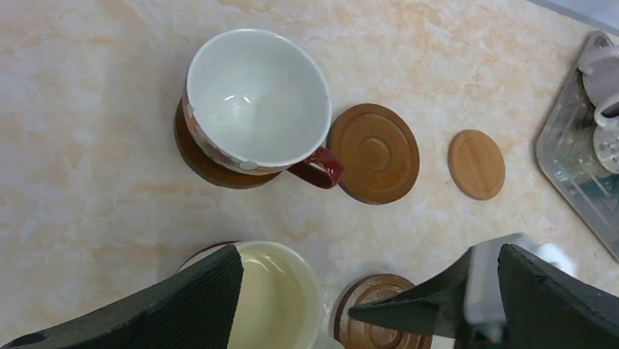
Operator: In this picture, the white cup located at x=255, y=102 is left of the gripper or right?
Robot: The side of the gripper that the white cup located at x=255, y=102 is on is the left.
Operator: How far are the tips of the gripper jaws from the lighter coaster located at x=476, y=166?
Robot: The distance from the fingertips to the lighter coaster located at x=476, y=166 is 430 millimetres.
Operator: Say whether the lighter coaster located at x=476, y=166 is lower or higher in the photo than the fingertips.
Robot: In the photo, the lighter coaster located at x=476, y=166 appears higher than the fingertips.
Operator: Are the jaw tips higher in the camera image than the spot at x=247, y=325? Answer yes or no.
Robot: Yes.
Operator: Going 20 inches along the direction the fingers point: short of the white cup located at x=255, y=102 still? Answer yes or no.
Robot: No
